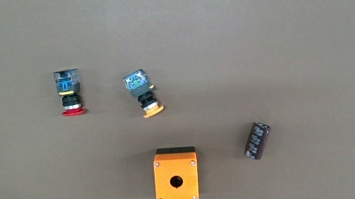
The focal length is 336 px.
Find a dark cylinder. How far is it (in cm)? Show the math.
Pixel: (258, 140)
Endpoints: (251, 158), (262, 123)
Apparent span = √((262 - 251)² + (158 - 123)²) = 37 px
Actual span ≈ 6.7 cm
Depth = focal length × actual span / apparent span = 336 × 6.7 / 37 = 60.8 cm
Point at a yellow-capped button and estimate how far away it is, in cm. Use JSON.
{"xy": [143, 91], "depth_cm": 56.8}
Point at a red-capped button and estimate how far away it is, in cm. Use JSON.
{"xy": [68, 93], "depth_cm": 55.6}
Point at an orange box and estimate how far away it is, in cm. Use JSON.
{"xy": [176, 177], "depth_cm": 57.2}
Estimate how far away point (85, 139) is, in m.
0.607
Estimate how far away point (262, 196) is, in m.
0.637
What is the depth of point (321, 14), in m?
0.573
